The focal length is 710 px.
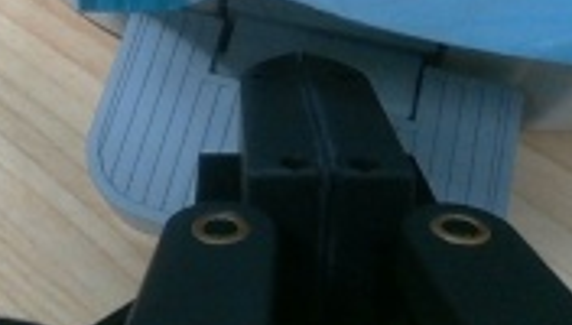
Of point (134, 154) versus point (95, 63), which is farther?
point (95, 63)

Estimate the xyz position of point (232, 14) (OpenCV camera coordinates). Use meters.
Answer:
(-0.009, -0.024, 0.112)

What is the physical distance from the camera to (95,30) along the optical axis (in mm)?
138

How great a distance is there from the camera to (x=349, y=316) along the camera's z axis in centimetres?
8.1

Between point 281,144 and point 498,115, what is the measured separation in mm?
51

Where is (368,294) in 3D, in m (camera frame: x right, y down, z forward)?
(0.009, 0.014, 0.080)

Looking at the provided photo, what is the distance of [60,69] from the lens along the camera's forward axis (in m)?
0.134

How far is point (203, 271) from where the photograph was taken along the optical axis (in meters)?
0.066

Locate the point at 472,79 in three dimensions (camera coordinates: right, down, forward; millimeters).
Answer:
(31, -14, 122)

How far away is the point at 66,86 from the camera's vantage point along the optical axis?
13.2cm

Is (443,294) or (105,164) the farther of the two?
(105,164)

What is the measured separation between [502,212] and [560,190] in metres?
0.039

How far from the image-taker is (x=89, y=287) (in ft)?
0.381

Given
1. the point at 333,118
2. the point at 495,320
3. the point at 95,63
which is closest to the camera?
the point at 495,320

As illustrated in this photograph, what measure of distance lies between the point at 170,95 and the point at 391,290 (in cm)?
5.4

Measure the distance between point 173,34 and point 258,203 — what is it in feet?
0.175

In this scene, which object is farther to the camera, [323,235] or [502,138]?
[502,138]

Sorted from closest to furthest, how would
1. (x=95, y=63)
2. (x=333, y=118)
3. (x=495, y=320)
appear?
(x=495, y=320)
(x=333, y=118)
(x=95, y=63)

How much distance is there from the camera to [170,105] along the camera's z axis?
0.116 metres

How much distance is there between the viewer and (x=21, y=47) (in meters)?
0.135

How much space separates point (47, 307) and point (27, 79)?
44 millimetres

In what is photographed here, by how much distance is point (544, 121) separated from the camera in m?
0.130
